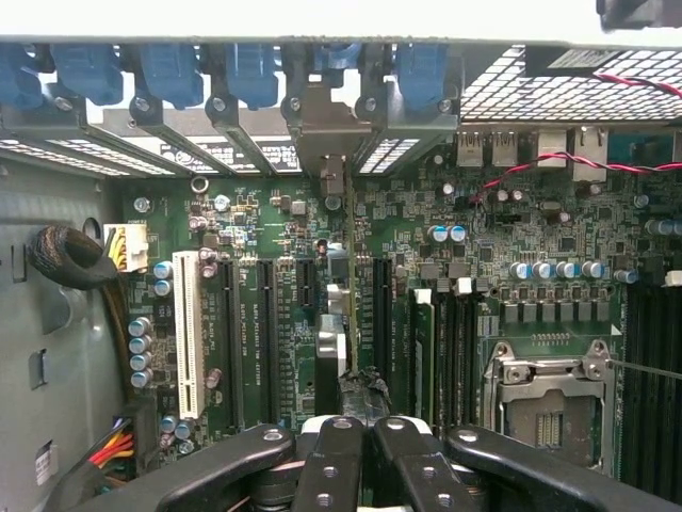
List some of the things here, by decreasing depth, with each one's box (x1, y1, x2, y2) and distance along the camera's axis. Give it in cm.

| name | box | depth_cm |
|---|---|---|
| black memory slot | [655, 288, 680, 500] | 24.1 |
| green motherboard | [123, 157, 680, 473] | 22.8 |
| black memory slot | [296, 258, 316, 307] | 22.3 |
| black memory slot | [373, 258, 392, 389] | 22.3 |
| black memory slot | [256, 259, 280, 423] | 22.2 |
| blue capacitor | [450, 225, 467, 243] | 22.0 |
| black memory slot | [218, 261, 245, 430] | 21.9 |
| blue capacitor | [128, 317, 151, 337] | 21.8 |
| blue capacitor | [131, 368, 153, 388] | 21.8 |
| blue capacitor | [128, 335, 151, 354] | 21.7 |
| blue capacitor | [153, 279, 173, 297] | 21.7 |
| blue capacitor | [152, 261, 173, 279] | 21.7 |
| white PCI slot | [173, 251, 205, 419] | 21.1 |
| white power connector | [103, 224, 148, 273] | 20.0 |
| black braided cable | [29, 225, 118, 290] | 16.1 |
| blue plastic clip | [225, 44, 278, 111] | 10.2 |
| blue plastic clip | [395, 44, 446, 111] | 10.1 |
| blue plastic clip | [50, 44, 124, 106] | 9.9 |
| blue plastic clip | [140, 44, 204, 110] | 9.9 |

